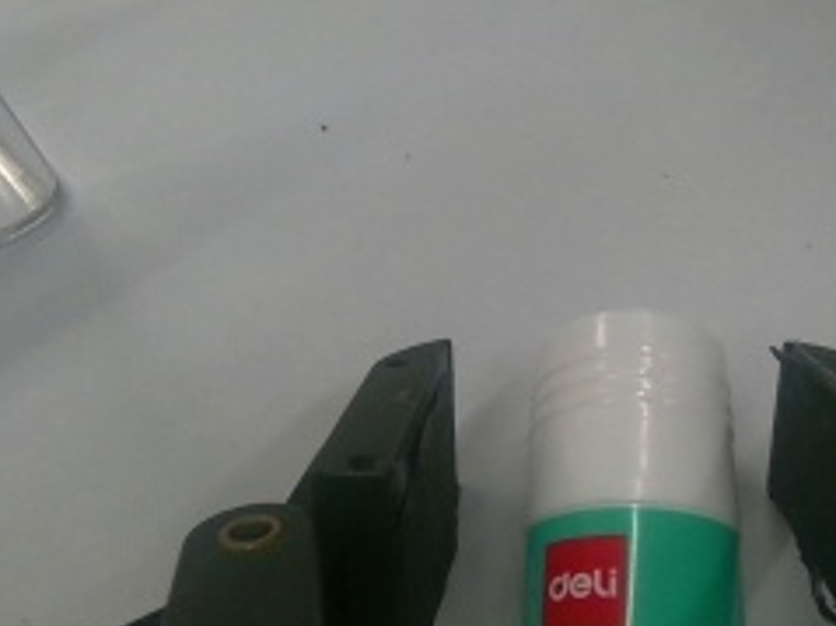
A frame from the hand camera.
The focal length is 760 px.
1. To move the white cap at pixel <627, 442> toward the frame edge it is already nearest, should the wrist yaw right or left?
Left.
2. The white cap at pixel <627, 442> lands on which side, right or left, if the image is flipped top-to-bottom?
Right.
